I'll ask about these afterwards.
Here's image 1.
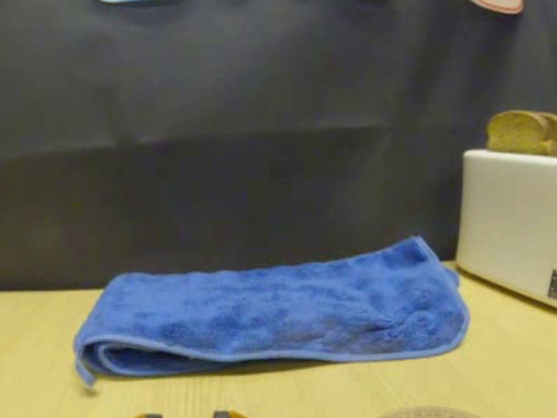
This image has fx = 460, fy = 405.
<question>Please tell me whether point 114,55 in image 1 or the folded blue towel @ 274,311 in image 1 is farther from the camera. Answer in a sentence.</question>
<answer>Ranking point 114,55 in image 1 and the folded blue towel @ 274,311 in image 1 by depth, the farther comes out as point 114,55 in image 1.</answer>
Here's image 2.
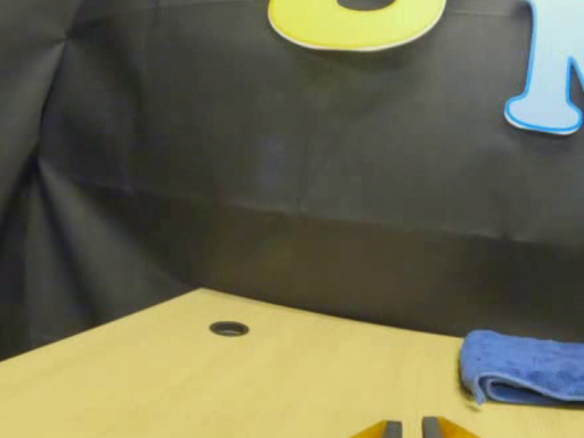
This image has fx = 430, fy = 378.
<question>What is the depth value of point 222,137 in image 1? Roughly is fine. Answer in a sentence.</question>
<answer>From where the picture was taken, point 222,137 in image 1 is about 529 mm away.</answer>
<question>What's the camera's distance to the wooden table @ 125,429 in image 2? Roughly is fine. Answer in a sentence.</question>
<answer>From where the picture was taken, the wooden table @ 125,429 in image 2 is about 317 mm away.</answer>
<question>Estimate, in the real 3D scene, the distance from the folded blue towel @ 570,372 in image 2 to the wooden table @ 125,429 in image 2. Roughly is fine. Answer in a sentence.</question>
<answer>A straight line from the folded blue towel @ 570,372 in image 2 to the wooden table @ 125,429 in image 2 would be 502 mm long.</answer>
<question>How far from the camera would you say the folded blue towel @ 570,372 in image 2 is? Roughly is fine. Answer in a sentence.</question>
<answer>From the lens, the folded blue towel @ 570,372 in image 2 is about 414 mm away.</answer>
